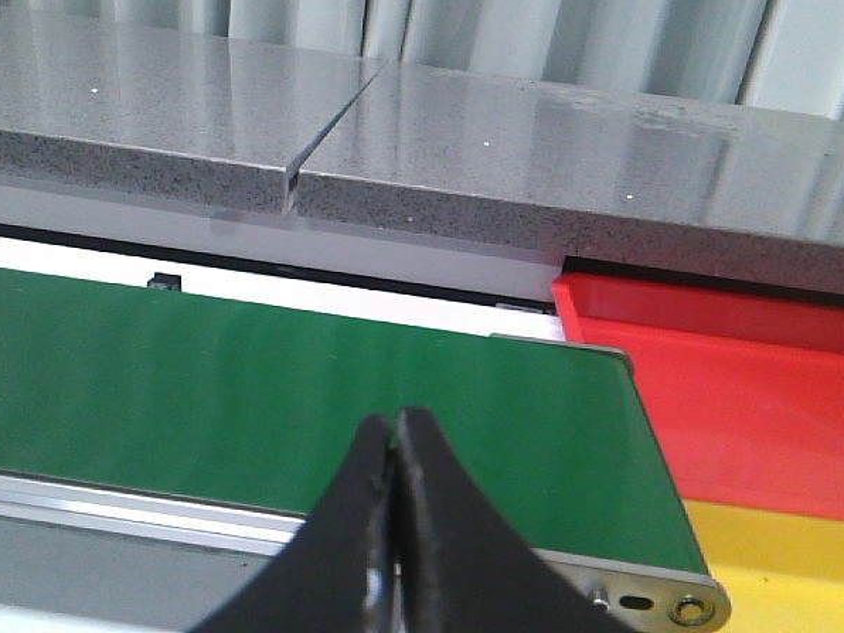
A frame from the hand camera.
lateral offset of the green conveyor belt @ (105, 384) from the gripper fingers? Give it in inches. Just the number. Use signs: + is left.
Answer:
+5.1
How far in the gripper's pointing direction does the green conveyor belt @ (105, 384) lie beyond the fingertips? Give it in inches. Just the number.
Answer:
6.8
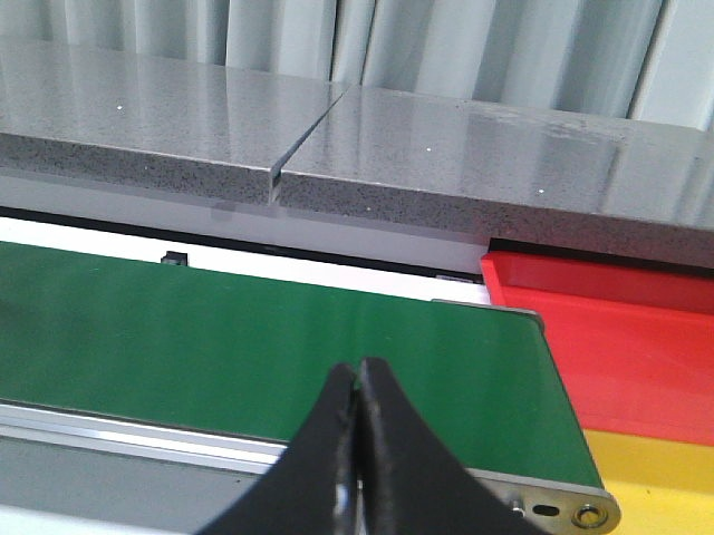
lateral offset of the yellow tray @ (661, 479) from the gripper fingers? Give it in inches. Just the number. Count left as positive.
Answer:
-7.3
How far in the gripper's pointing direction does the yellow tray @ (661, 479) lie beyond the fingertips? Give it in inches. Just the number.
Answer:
6.9
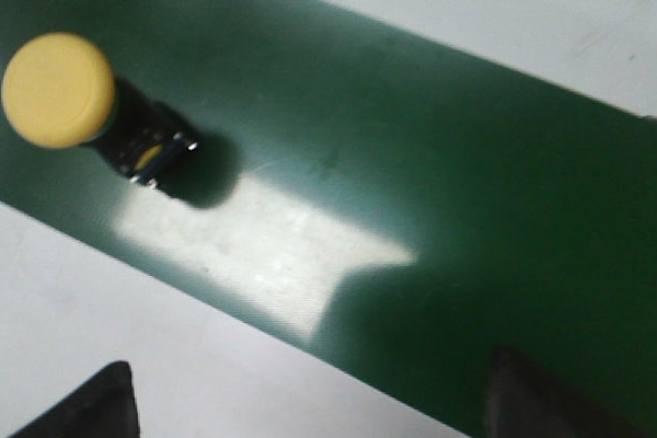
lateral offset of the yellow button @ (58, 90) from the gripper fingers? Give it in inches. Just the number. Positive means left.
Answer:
+3.1
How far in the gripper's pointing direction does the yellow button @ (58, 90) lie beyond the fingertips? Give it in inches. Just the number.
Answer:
3.0
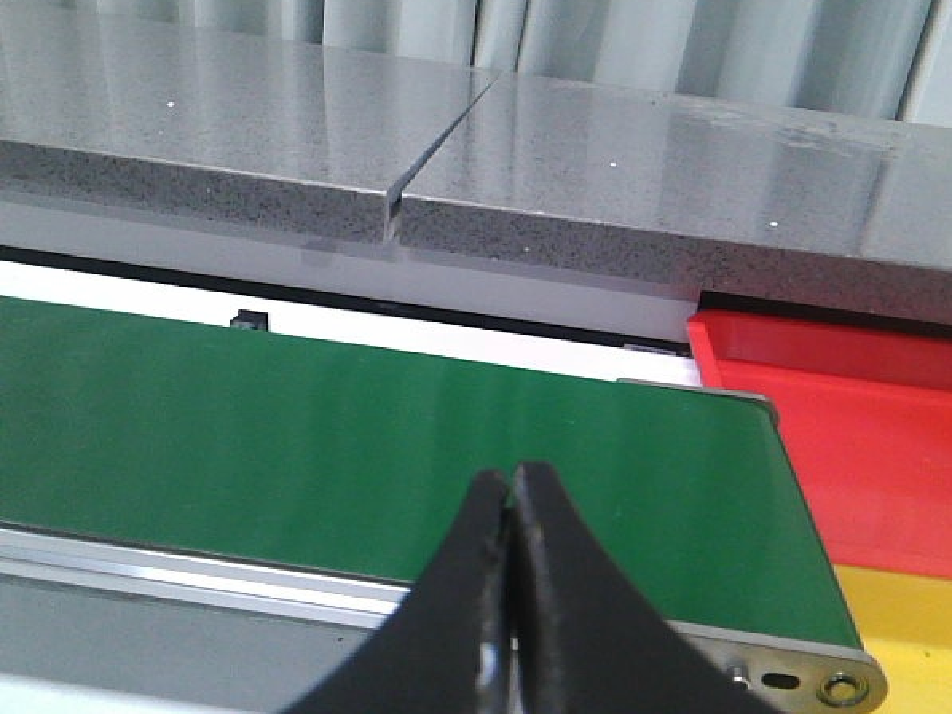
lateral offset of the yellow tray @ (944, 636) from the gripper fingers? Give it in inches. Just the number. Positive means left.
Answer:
-7.3
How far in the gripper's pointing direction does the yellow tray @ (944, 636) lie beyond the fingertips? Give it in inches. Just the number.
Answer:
6.9
